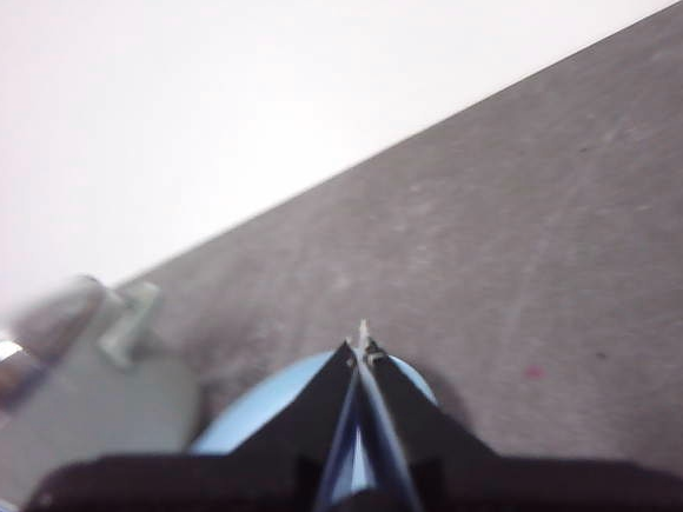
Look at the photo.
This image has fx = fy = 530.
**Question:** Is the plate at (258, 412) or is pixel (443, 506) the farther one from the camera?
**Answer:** The plate at (258, 412).

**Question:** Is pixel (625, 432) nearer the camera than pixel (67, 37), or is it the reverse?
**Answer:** Pixel (625, 432).

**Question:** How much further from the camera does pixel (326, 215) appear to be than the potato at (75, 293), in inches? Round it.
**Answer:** Potato not found.

